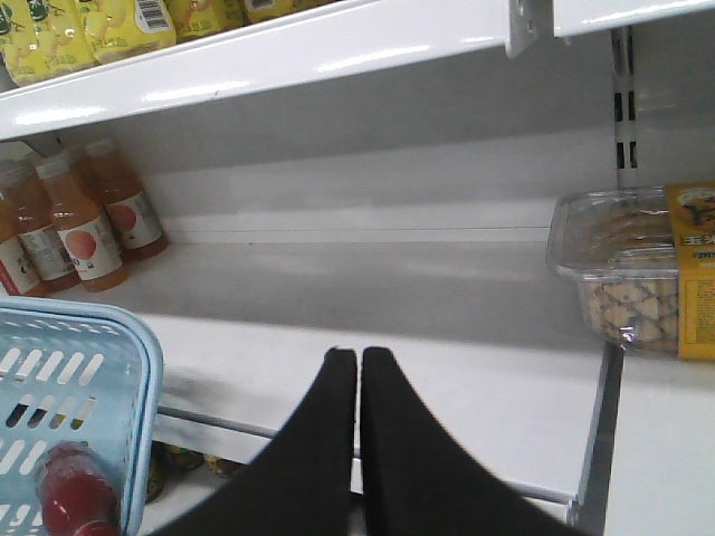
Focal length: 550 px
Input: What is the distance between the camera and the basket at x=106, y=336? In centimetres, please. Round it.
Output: 46 cm.
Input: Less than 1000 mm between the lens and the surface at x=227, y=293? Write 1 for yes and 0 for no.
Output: 1
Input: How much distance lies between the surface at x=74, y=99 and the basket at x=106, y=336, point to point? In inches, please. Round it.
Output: The distance is about 8 in.
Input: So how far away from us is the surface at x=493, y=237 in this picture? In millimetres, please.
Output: 677 mm.
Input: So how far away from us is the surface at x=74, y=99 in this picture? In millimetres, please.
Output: Close to 364 mm.
